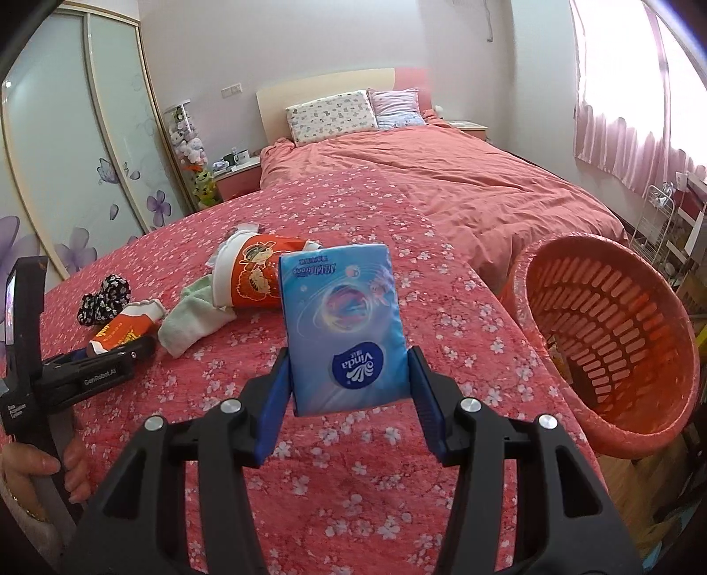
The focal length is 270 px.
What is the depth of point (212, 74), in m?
1.49
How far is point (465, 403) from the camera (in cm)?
7.4
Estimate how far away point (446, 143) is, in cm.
144.8
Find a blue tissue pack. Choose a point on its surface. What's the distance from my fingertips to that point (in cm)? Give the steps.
Where the fingertips would meet: at (354, 364), depth ~ 12.9 cm
Blue tissue pack: at (349, 327), depth ~ 10.9 cm
Forward = object depth - fingertip depth = 10.9 - 12.9 = -2.0 cm
Right of the fingertips ~ -0.2 cm
Down from the fingertips ~ -2.1 cm
Total distance = sqrt(forward**2 + right**2 + down**2) = sqrt((-2.0)**2 + (-0.2)**2 + (-2.1)**2) = 2.9 cm
